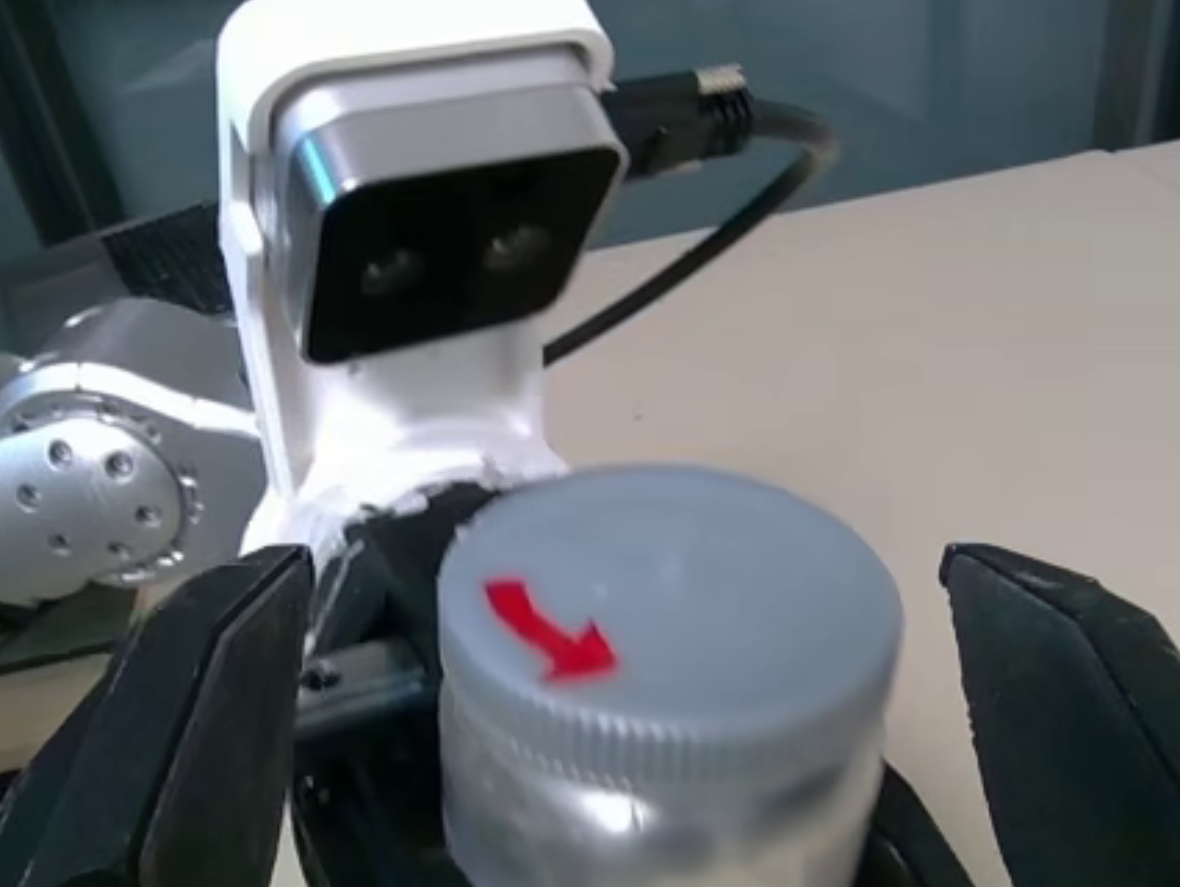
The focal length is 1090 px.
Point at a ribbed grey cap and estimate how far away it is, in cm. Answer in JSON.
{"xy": [732, 661], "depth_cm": 10.6}
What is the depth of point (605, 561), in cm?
12.1
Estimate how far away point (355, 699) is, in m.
0.151
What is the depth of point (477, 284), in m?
0.158
